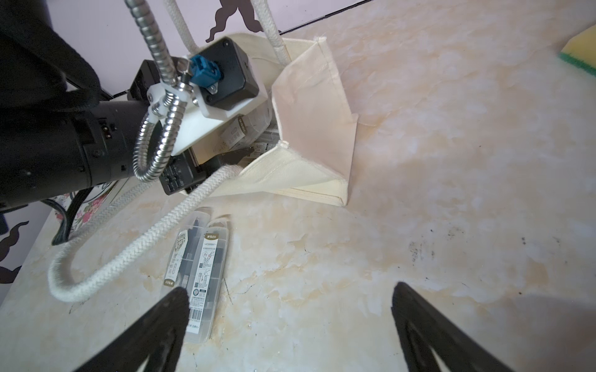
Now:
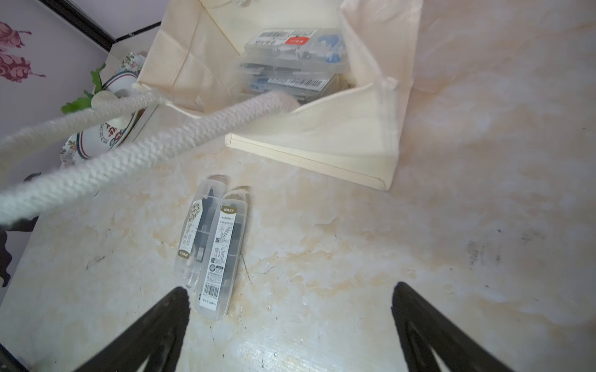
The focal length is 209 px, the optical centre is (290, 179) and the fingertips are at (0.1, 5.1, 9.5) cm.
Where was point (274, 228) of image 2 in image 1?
[252, 250]
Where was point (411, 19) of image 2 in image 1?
[334, 81]
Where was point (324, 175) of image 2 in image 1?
[294, 198]
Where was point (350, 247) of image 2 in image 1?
[317, 259]
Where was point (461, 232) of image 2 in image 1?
[403, 235]
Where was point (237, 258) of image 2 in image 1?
[220, 281]
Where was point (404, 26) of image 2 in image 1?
[331, 85]
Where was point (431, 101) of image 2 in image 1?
[373, 132]
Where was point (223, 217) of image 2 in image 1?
[206, 243]
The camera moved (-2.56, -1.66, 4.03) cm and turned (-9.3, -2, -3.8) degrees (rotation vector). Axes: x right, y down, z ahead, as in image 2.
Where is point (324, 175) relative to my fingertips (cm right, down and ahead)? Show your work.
Match in image 1: (294, 198)
Lens distortion: small
With the camera's turn undone = (294, 198) rotated by (9.3, 2, 3.8) degrees = (301, 164)
Shift in x = 301 - 324 = -23 px
Pixels from centre = 301 - 290 = 11 px
Depth = (focal length * move right - pixels from centre * move ahead) / shift = (209 * (-2.56) - 11 * 4.03) / (-23) = (-535.04 - 44.33) / (-23) = -579.37 / (-23) = 25.2 cm
Right of the camera = (x - centre x) * depth / focal length = (324 - 290) * 25.2 / 209 = 4.1 cm
Down from the camera = (y - centre y) * depth / focal length = (175 - 179) * 25.2 / 209 = -0.5 cm
From the fingertips = (right, down, depth) - fingertips = (4.1, -0.5, 25.2) - (0.1, 5.1, 9.5) = (4.0, -5.6, 15.7) cm
Would closing now pinch that exact spot? no
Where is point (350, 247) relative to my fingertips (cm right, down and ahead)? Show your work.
Match in image 1: (317, 259)
Lens distortion: small
With the camera's turn undone = (317, 259) rotated by (9.3, 2, 3.8) degrees = (319, 224)
Shift in x = 319 - 350 = -31 px
Pixels from centre = 319 - 290 = 29 px
Depth = (focal length * move right - pixels from centre * move ahead) / shift = (209 * (-2.56) - 29 * 4.03) / (-31) = (-535.04 - 116.87) / (-31) = -651.91 / (-31) = 21.0 cm
Right of the camera: about 6.0 cm
Down from the camera: about 6.4 cm
From the fingertips = (right, down, depth) - fingertips = (6.0, 6.4, 21.0) - (0.1, 5.1, 9.5) = (5.9, 1.3, 11.5) cm
Would closing now pinch that exact spot? no
